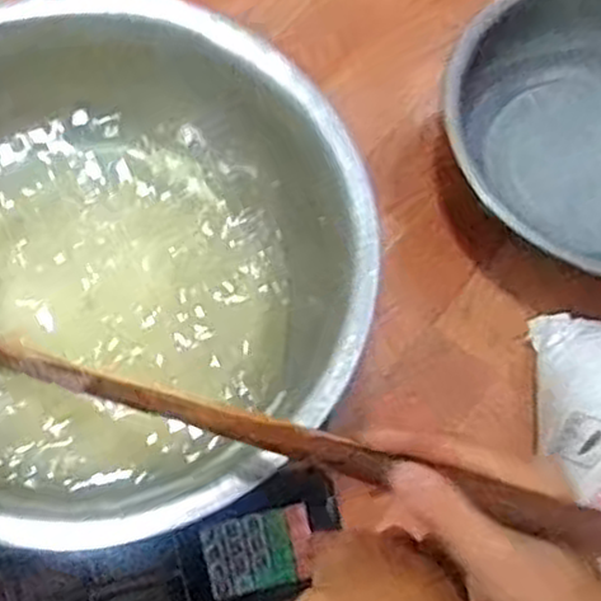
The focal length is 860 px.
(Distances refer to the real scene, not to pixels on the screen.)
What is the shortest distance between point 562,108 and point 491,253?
18.5 cm

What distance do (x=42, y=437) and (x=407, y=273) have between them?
1.406 feet

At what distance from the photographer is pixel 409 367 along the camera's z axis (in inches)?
35.33

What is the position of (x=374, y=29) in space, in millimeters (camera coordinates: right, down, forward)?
(79, -317, 1070)

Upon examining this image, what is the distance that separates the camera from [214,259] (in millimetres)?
784

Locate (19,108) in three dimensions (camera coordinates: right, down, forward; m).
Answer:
(-0.297, -0.203, 0.881)

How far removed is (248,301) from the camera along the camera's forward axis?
77.6cm

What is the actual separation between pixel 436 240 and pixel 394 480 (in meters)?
0.519

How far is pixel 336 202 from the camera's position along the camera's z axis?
2.381ft

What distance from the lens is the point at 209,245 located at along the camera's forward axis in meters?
0.786

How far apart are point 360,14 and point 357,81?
110mm

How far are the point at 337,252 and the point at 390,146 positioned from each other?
0.280 m

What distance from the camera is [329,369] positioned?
2.154 feet

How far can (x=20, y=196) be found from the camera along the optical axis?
774 millimetres

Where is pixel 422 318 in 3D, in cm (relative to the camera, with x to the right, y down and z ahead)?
(12.0, 2.0, 93.0)

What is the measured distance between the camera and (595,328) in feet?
2.925

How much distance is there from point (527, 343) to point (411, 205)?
18.6 cm

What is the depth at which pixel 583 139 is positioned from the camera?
1.014 metres
